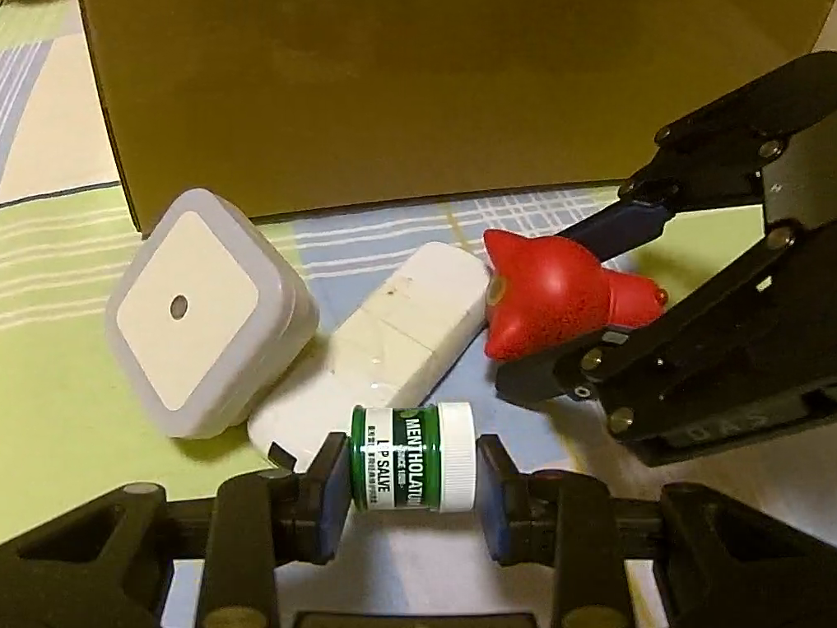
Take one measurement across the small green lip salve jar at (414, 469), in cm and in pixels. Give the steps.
True size ≈ 2.4 cm
Opposite edges: (410, 409), (417, 508)
Apparent size = √((417 - 410)² + (508 - 409)²) = 99 px
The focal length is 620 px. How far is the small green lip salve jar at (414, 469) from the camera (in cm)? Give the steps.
Depth = focal length · true size / apparent size = 620 · 2.4 / 99 = 15.0 cm
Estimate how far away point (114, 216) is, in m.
0.248
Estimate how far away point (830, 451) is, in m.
0.212
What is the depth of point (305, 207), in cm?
25.5
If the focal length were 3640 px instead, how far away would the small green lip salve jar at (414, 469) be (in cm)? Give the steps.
Depth = focal length · true size / apparent size = 3640 · 2.4 / 99 = 88.2 cm
